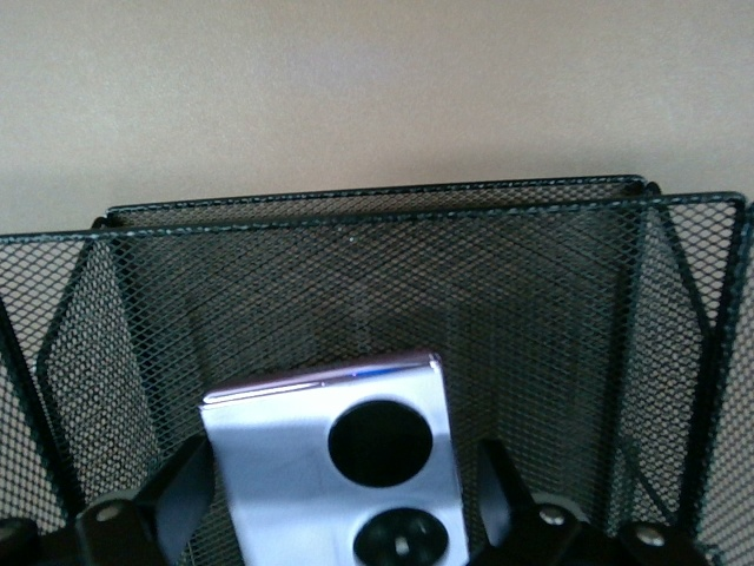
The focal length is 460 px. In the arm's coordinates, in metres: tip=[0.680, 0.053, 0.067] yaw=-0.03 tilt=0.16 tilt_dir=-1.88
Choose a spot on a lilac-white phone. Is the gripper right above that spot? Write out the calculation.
Lilac-white phone: at (331, 473)
Spot straight below the gripper: (349, 450)
Gap right in the picture: about -0.003 m
Gap up in the picture: about 0.009 m (measured in the arm's xy plane; from this camera angle, the point appears below the landing spot)
Picture right, in the arm's axes = (cos(yaw), sin(yaw)) = (cos(-0.03), sin(-0.03)) = (1.000, -0.030)
Picture up, in the arm's axes = (-sin(yaw), cos(yaw)) = (0.030, 1.000)
Move = gap right * picture right + gap up * picture up = -0.003 * (1.000, -0.030) + 0.009 * (0.030, 1.000) = (-0.003, 0.009) m
Target = tip + move = (0.680, 0.053) + (-0.003, 0.009) = (0.677, 0.062) m
Distance to move = sqrt((-0.003)^2 + 0.009^2) = 0.009 m
Lined up (within 0.02 m)? 0.009 < 0.02, so yes
